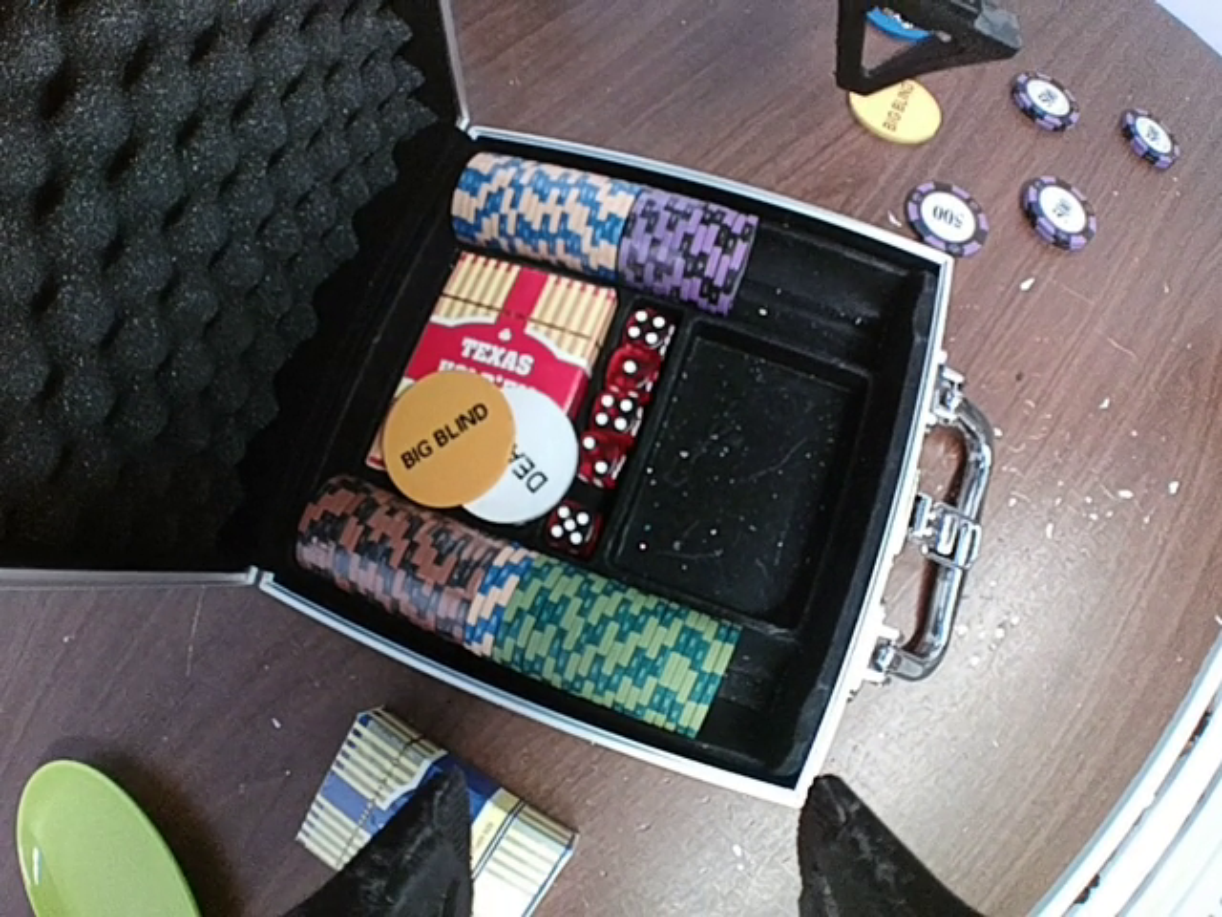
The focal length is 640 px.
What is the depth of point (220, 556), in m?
0.186
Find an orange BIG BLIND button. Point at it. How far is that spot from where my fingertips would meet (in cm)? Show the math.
Where the fingertips would meet: pixel (634, 811), depth: about 9.3 cm
Orange BIG BLIND button: pixel (447, 438), depth: about 21.3 cm
Forward = object depth - fingertip depth = 21.3 - 9.3 = 12.0 cm
Right of the fingertips: about -6.2 cm
Down from the fingertips: about -6.6 cm
Straight-line distance = sqrt(forward^2 + right^2 + down^2) = sqrt(12.0^2 + (-6.2)^2 + (-6.6)^2) = 15.0 cm
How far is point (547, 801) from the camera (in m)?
0.218
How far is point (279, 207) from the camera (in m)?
0.167
